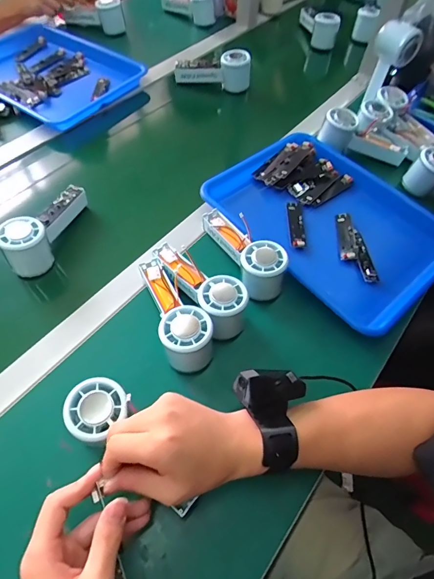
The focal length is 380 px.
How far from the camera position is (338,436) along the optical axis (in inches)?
13.89

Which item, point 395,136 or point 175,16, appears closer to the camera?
point 395,136

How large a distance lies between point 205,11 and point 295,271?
753 millimetres

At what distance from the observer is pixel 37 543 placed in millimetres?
280

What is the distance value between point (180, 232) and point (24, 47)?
0.617 m

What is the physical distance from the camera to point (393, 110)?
647 millimetres

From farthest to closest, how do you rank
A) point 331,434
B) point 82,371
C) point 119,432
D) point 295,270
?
1. point 295,270
2. point 82,371
3. point 331,434
4. point 119,432

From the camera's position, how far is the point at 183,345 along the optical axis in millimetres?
394

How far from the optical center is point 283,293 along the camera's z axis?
1.613 ft

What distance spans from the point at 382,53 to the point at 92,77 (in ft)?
1.813

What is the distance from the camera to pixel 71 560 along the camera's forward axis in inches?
11.98

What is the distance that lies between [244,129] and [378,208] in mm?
644

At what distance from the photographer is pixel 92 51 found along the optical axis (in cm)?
80.7

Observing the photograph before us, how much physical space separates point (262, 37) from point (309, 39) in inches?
7.43

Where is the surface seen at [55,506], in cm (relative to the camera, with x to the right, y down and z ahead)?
(-12.6, 16.9, 29.5)

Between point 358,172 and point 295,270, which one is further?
point 358,172

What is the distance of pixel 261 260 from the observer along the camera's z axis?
0.459 metres

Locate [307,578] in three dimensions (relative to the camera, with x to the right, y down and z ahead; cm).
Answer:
(11.0, 35.0, 45.9)

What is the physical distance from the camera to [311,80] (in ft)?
3.132

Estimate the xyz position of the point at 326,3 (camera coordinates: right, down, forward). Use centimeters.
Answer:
(32.6, -84.8, 112.4)

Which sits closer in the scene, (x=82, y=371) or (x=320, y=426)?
(x=320, y=426)

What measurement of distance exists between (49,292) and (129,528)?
0.355m

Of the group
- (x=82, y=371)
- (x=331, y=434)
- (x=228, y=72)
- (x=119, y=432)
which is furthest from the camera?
(x=228, y=72)
